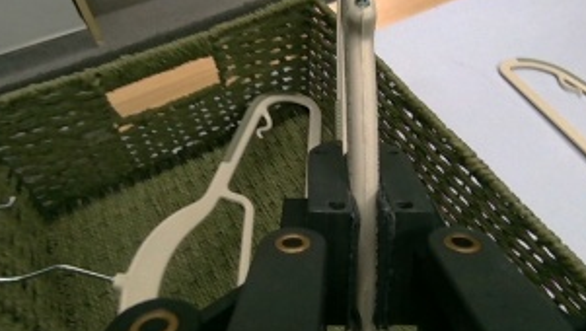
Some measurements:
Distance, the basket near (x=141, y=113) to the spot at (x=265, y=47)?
11.0 cm
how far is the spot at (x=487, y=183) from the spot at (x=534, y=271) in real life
5.7 cm
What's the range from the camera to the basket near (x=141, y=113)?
32.1 cm
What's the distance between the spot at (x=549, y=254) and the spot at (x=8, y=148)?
33.8 cm
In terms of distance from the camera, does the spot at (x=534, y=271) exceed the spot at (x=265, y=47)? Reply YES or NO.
NO
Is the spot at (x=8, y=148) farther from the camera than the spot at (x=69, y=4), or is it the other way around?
the spot at (x=69, y=4)
